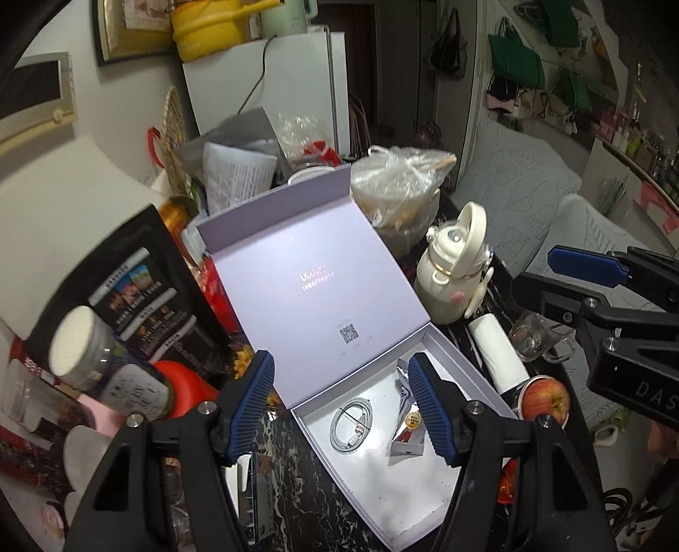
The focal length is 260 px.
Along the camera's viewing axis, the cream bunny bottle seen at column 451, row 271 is 30.9 centimeters out.
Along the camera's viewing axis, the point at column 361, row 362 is 30.9 centimeters out.
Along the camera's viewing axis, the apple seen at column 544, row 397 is 22.9 centimeters out.
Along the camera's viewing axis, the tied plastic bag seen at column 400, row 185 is 37.1 centimeters out.
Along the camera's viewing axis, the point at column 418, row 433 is 26.7 centimeters out.
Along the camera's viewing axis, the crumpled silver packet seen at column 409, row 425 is 26.2 centimeters out.
